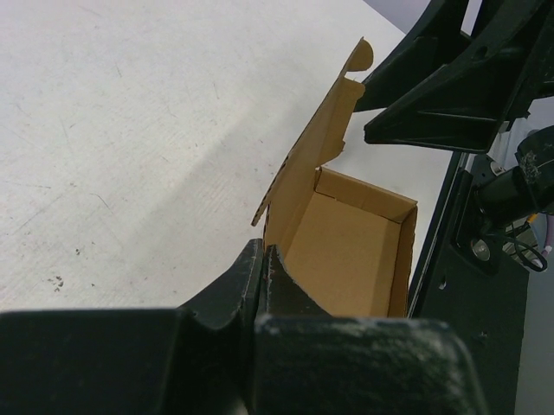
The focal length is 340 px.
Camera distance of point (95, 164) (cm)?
29.0

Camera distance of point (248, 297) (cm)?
8.6

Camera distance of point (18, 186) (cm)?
26.0

